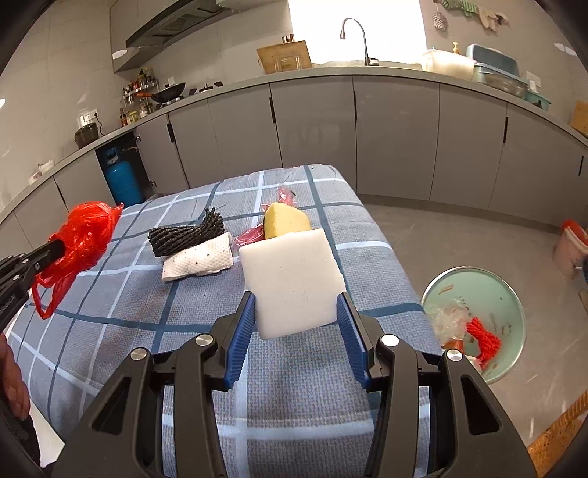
Need depth of point x=204, y=163 from the camera.
141.7 cm

Compared with point x=190, y=122, is point x=194, y=225 closer to the camera?
yep

Estimate how far from the lens point x=144, y=148 is.
147.2 cm

